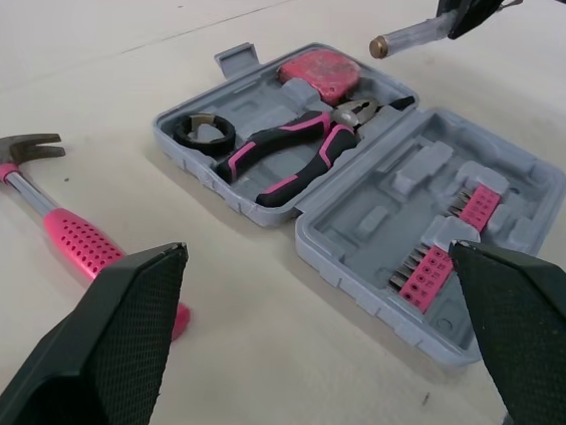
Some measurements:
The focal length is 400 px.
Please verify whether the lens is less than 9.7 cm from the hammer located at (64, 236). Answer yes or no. No
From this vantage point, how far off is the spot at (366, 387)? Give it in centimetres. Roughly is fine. 19
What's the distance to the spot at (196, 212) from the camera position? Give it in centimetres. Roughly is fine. 25
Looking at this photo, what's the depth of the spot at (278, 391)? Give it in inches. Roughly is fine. 7
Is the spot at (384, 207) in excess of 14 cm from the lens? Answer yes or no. Yes
